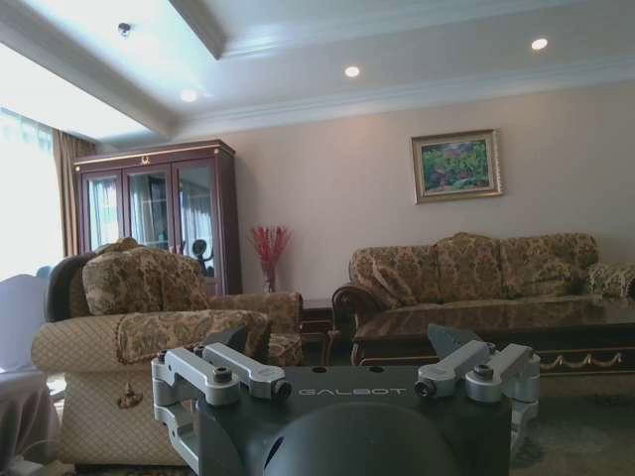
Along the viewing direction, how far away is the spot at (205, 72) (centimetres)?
Estimated at 322.6 cm.

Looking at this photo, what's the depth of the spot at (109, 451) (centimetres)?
It's 160.1 cm away.

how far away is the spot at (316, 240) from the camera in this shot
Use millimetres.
I'd say 3818 mm.

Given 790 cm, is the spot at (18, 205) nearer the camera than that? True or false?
true

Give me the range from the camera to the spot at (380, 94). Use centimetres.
About 377.2 cm from the camera.

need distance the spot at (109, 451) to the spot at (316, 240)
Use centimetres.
They're about 253.3 cm apart.

